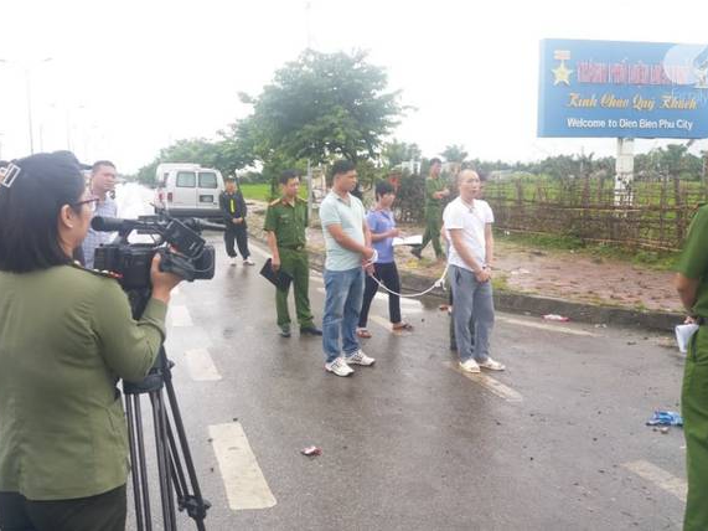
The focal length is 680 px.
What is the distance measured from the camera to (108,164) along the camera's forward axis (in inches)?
225

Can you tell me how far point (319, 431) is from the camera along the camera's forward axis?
4.59 m

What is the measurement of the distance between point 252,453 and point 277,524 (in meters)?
0.90

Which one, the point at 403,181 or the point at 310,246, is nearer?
the point at 310,246

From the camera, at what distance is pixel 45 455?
185 cm

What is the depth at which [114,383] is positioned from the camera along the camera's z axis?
2.00m

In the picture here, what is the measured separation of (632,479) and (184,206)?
1978 centimetres

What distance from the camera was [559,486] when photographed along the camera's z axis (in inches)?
148

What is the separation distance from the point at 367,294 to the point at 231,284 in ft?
12.9

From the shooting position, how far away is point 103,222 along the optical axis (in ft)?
7.40

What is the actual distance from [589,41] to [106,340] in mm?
15305

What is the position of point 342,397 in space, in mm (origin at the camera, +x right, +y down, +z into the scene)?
(-88, 1036, 5296)

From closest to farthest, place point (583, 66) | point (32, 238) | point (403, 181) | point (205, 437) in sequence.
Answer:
1. point (32, 238)
2. point (205, 437)
3. point (583, 66)
4. point (403, 181)

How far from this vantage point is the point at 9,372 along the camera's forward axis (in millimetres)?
1851

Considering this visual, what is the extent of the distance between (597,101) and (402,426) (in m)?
12.6

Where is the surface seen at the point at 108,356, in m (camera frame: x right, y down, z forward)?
(-0.69, 0.26, 1.89)

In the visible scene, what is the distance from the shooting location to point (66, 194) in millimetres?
1885

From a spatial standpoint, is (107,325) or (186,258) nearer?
(107,325)

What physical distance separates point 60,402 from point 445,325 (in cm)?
644

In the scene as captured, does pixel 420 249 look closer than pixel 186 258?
No

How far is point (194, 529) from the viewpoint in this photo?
130 inches

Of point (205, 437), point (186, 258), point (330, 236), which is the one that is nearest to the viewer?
point (186, 258)

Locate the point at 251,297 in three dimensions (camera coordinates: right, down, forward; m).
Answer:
(-1.49, 0.46, 9.78)
